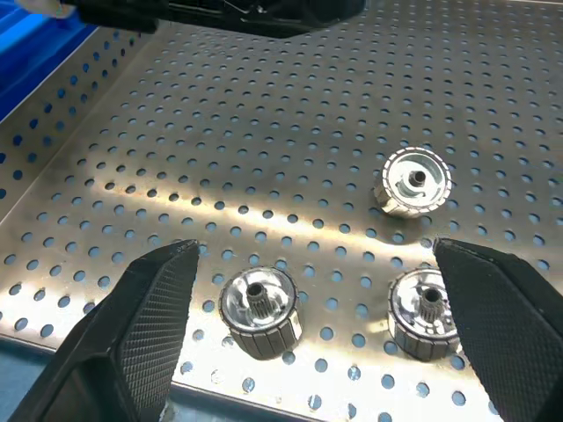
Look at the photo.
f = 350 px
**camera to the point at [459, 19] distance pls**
34.3 cm

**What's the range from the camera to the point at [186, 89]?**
29.4 cm

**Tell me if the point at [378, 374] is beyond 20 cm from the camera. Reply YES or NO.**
NO

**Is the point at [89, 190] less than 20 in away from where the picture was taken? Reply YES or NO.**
YES

